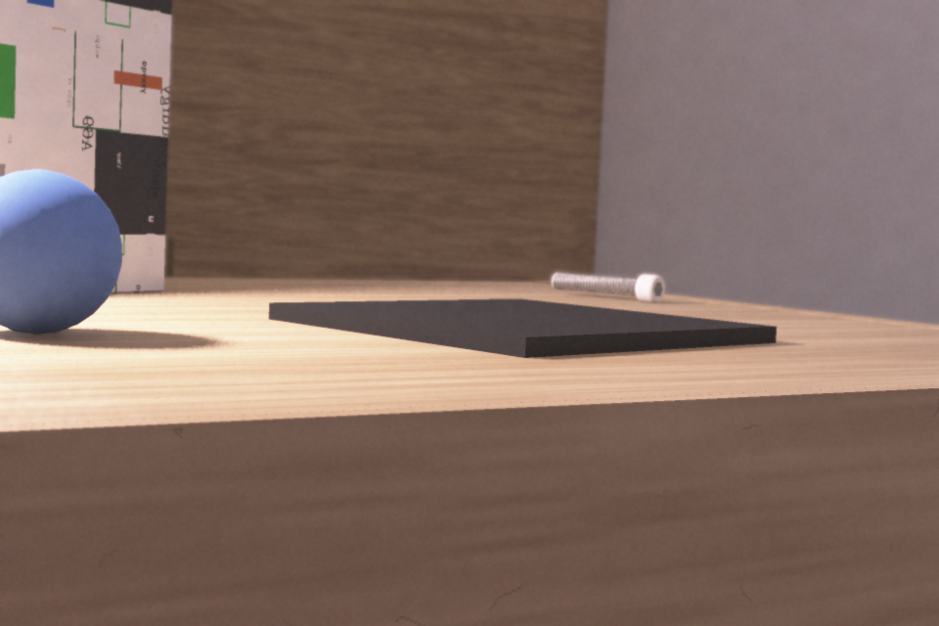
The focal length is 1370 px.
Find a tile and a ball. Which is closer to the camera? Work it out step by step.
Tile: at (522, 326), depth ≈ 28.6 cm
Ball: at (54, 251), depth ≈ 25.0 cm
Comparison: 25.0 < 28.6
Closer to the camera: ball
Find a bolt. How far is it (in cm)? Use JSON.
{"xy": [638, 288], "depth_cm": 44.9}
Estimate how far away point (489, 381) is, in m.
0.222
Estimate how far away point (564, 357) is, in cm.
26.6
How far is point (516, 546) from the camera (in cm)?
19.6
